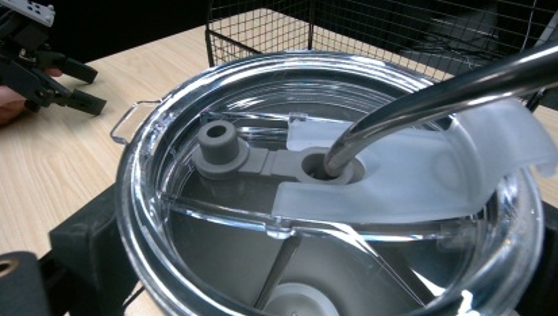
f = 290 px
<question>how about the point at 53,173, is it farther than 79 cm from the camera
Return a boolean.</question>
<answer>false</answer>
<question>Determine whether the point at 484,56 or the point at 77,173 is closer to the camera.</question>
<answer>the point at 77,173</answer>
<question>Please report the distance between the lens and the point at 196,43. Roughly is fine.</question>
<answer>about 55 cm</answer>
